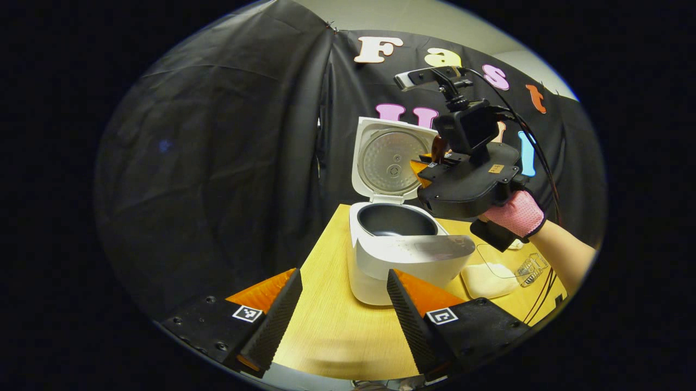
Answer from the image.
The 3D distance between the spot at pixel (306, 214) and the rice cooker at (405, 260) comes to 0.732 m.
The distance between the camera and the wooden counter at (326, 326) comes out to 0.238 m.
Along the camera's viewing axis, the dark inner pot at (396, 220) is 0.498 m out.
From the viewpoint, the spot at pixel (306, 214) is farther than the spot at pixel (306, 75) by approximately 0.297 m.
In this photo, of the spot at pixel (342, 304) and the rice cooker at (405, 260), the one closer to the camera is the rice cooker at (405, 260).
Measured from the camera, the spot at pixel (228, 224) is 0.454 m away.
